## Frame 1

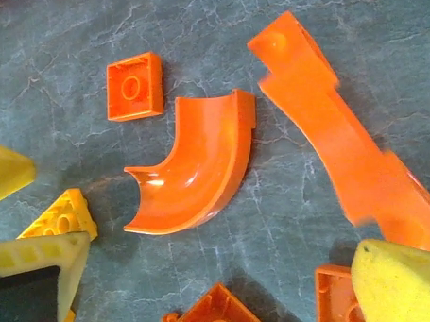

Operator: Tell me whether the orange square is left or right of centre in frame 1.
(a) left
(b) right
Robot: (a)
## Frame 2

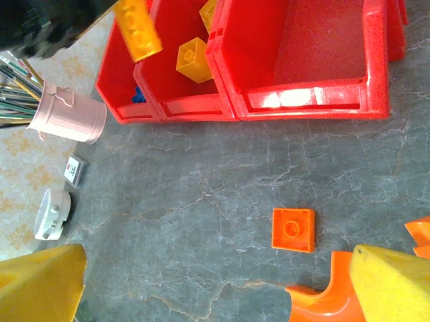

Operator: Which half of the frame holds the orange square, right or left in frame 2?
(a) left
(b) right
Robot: (b)
